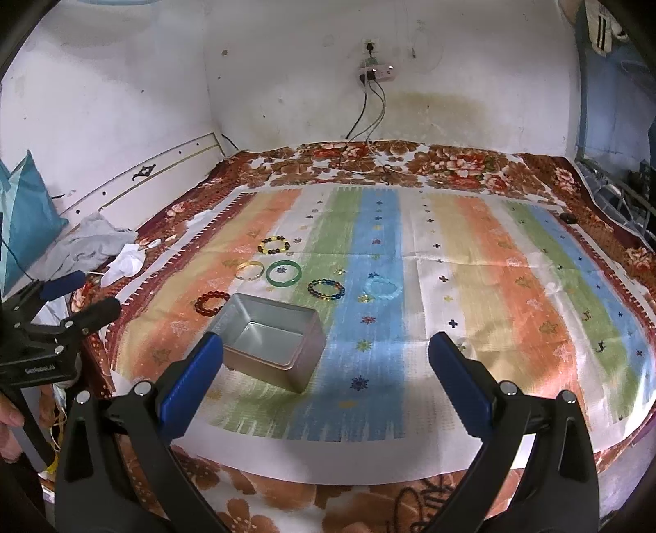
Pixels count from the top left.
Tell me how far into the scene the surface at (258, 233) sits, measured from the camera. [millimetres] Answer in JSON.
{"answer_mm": 667}
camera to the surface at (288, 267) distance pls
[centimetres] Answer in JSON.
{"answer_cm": 53.5}
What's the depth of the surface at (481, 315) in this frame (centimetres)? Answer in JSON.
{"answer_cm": 36.9}
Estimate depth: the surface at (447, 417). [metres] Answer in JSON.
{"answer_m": 0.184}
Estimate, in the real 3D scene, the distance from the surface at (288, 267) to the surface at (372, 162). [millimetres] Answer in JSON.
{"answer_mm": 761}
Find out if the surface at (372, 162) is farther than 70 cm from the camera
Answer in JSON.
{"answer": true}
